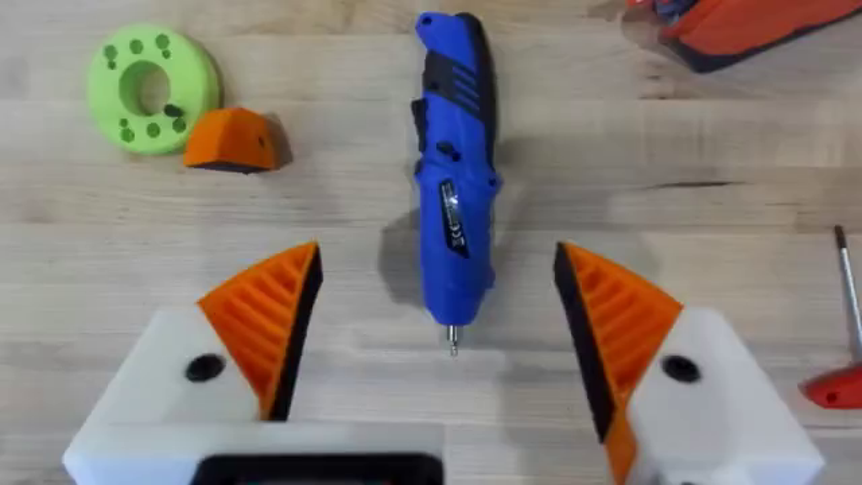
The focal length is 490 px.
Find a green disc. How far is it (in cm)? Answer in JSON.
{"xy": [144, 47], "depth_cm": 33.5}
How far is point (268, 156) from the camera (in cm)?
34.1
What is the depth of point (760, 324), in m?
0.348
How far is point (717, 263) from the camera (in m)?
0.346
